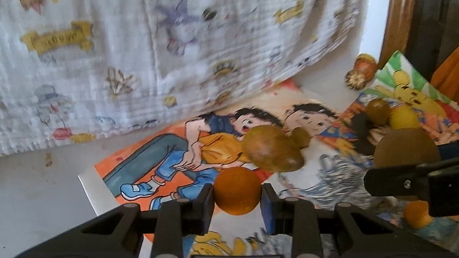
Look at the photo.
If the small orange fruit at (x=237, y=188) and the brown fruit at (x=266, y=145) were towed in a line straight toward the camera, would the brown fruit at (x=266, y=145) be in front?

no

Making a collage where they overlap and the real depth order is kept, which of the brown fruit at (x=266, y=145) or the small orange fruit at (x=237, y=188) goes behind?

the brown fruit

